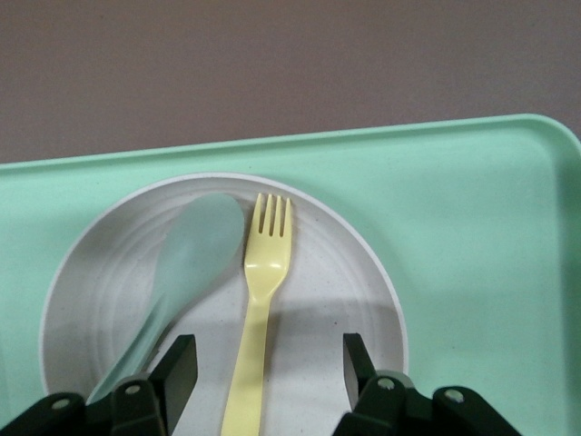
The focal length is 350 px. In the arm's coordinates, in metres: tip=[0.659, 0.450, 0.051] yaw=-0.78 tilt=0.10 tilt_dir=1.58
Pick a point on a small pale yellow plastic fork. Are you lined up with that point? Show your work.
Small pale yellow plastic fork: pixel (258, 300)
Where the gripper would land: (278, 318)
Offset right in the picture ≈ -0.011 m
Offset up in the picture ≈ 0.013 m
Picture right, in the arm's axes = (cos(yaw), sin(yaw)) = (cos(-0.78), sin(-0.78)) = (0.711, -0.703)
Picture up, in the arm's axes = (-sin(yaw), cos(yaw)) = (0.703, 0.711)
Move = offset right × picture right + offset up × picture up = -0.011 × (0.711, -0.703) + 0.013 × (0.703, 0.711) = (0.001, 0.017) m
Goal = tip + move = (0.659, 0.450) + (0.001, 0.017) = (0.660, 0.467) m
Length of the move = √(0.001² + 0.017²) = 0.017 m
Lined up (within 0.02 m)? 0.017 < 0.02, so yes
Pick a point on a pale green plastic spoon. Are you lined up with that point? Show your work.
Pale green plastic spoon: pixel (185, 272)
Where the gripper would land: (278, 318)
Offset right in the picture ≈ -0.049 m
Offset up in the picture ≈ 0.031 m
Picture right, in the arm's axes = (cos(yaw), sin(yaw)) = (cos(-0.78), sin(-0.78)) = (0.711, -0.703)
Picture up, in the arm's axes = (-sin(yaw), cos(yaw)) = (0.703, 0.711)
Move = offset right × picture right + offset up × picture up = -0.049 × (0.711, -0.703) + 0.031 × (0.703, 0.711) = (-0.013, 0.056) m
Goal = tip + move = (0.659, 0.450) + (-0.013, 0.056) = (0.646, 0.506) m
Length of the move = √((-0.013)² + 0.056²) = 0.057 m
Lined up (within 0.02 m)? 0.057 ≥ 0.02, so no
